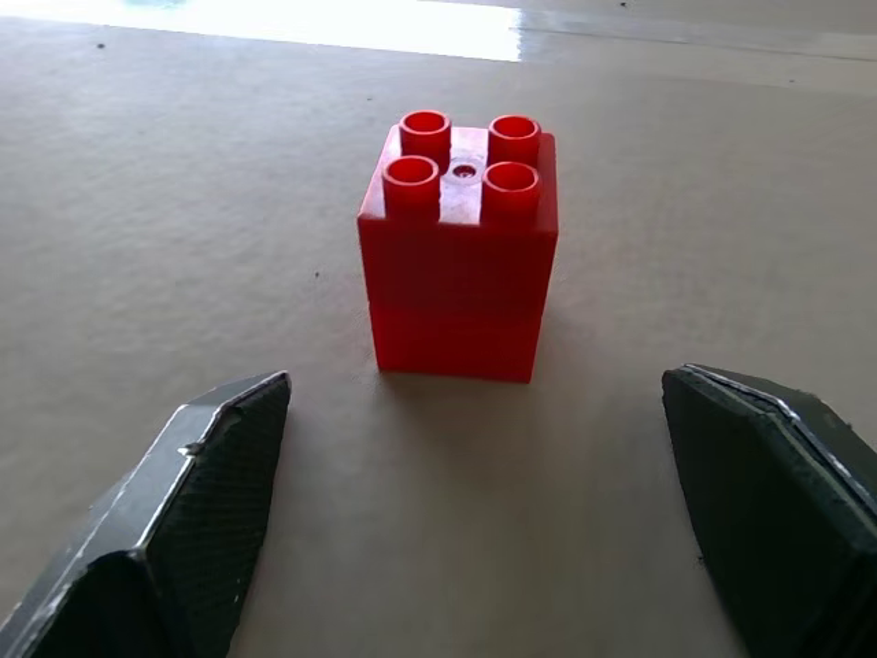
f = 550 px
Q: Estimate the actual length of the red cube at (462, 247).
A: 47 mm
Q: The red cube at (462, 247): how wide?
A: 31 mm
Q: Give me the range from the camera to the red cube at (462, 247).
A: 88 mm
